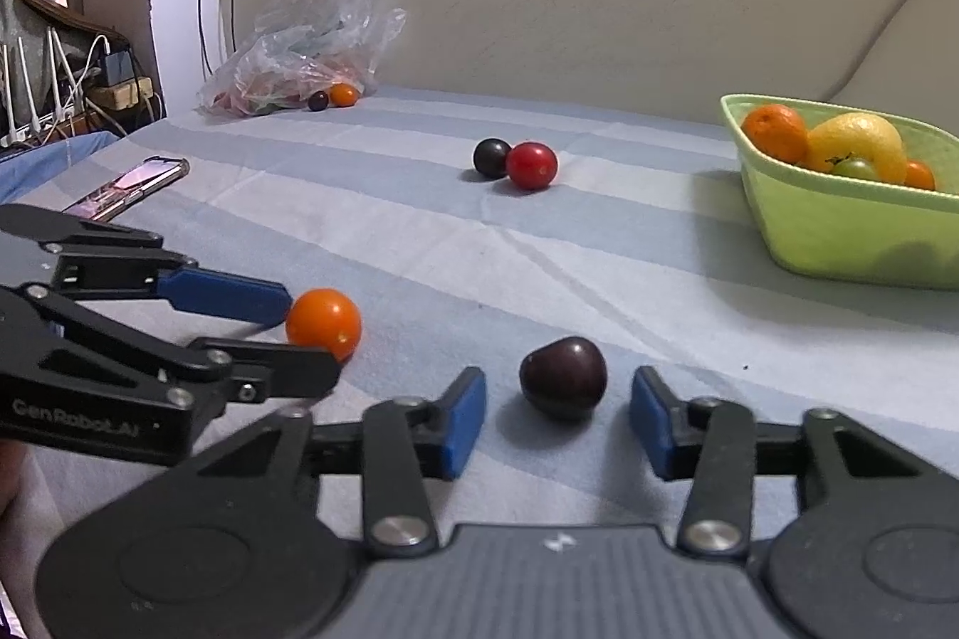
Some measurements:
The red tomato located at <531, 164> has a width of 3 cm.
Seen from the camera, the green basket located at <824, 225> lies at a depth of 20 cm.
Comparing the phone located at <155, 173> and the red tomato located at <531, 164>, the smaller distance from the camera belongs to the red tomato.
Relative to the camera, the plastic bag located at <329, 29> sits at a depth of 55 cm.
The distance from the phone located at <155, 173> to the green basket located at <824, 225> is 48 cm.
